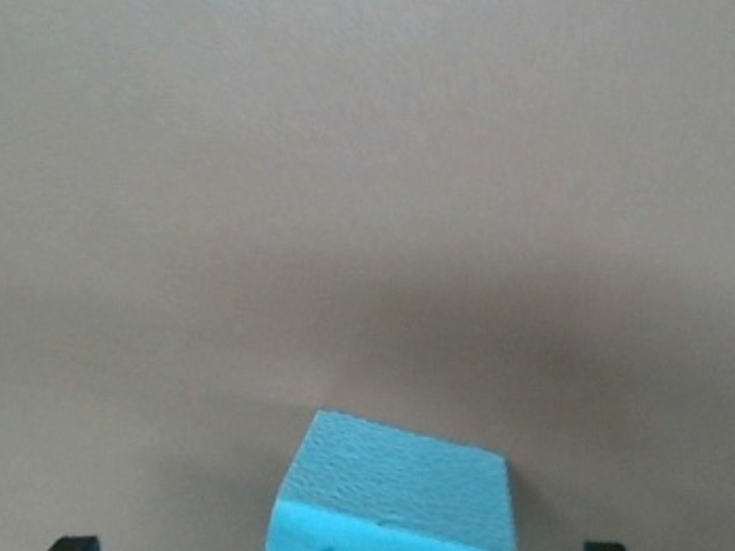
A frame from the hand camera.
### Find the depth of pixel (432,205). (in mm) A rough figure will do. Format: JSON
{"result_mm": 237}

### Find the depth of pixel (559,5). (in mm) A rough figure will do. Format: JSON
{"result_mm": 222}

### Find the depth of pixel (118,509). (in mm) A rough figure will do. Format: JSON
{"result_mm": 269}

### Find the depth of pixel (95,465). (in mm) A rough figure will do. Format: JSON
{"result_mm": 267}

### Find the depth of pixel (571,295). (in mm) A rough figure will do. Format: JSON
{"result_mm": 238}

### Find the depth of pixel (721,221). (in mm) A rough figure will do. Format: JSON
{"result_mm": 229}

